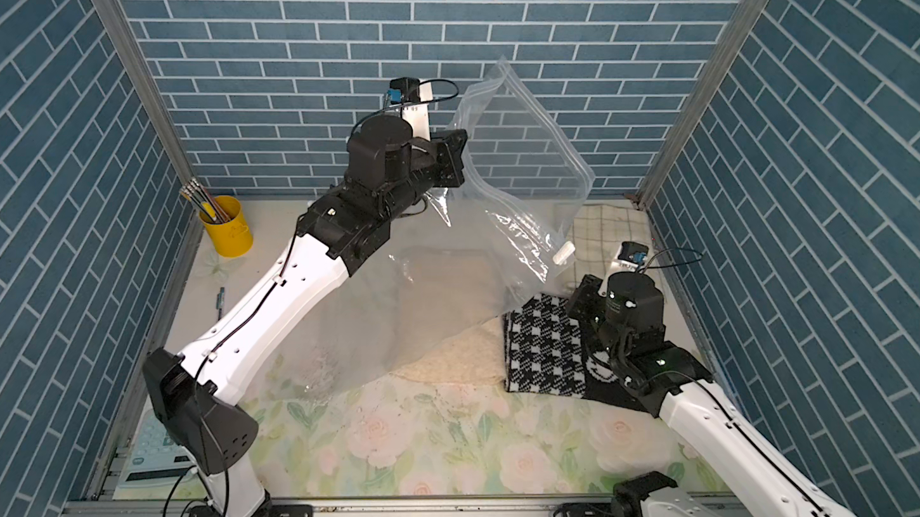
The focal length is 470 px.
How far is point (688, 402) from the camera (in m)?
0.528
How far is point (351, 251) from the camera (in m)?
0.504
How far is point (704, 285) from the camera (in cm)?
103.0
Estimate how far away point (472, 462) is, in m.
0.824
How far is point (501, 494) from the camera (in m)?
0.793
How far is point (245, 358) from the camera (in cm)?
44.7
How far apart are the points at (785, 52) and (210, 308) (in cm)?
120.7
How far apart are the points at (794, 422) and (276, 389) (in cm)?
91.9
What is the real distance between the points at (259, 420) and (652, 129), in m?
1.071
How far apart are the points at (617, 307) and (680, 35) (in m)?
0.655
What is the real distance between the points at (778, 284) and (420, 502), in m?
0.731
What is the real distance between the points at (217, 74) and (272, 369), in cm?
62.8
